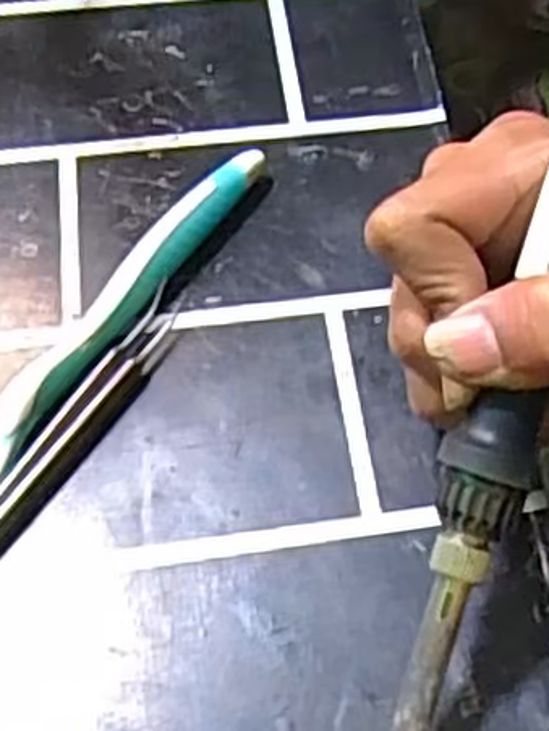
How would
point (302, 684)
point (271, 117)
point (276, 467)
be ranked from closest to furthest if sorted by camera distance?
1. point (302, 684)
2. point (276, 467)
3. point (271, 117)

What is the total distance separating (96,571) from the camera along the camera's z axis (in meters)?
0.289

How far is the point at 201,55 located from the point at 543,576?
0.693ft

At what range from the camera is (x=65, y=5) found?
40.0cm

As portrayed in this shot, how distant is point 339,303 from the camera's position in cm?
33.0

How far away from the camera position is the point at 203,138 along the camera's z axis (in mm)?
366

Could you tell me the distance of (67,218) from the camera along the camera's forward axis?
0.349 m

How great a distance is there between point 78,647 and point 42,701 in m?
0.014

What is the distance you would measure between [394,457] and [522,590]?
49 millimetres

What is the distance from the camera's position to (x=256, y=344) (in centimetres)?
32.5

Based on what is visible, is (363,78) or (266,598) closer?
(266,598)

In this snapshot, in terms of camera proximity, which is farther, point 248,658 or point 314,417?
point 314,417

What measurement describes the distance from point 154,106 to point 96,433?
124 millimetres

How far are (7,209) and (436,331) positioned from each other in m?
0.168

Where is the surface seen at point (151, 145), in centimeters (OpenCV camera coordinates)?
(-4.0, -7.2, 36.5)

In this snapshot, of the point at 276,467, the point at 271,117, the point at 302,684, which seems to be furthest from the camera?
the point at 271,117

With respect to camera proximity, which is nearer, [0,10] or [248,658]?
[248,658]

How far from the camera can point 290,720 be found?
0.271m

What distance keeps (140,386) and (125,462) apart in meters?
0.023

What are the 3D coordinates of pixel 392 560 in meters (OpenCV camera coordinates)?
(0.031, 0.050, 0.290)

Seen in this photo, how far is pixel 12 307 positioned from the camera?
0.332m

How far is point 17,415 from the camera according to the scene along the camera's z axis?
0.302 m

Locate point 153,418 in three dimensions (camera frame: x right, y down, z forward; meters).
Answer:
(-0.033, 0.014, 0.311)
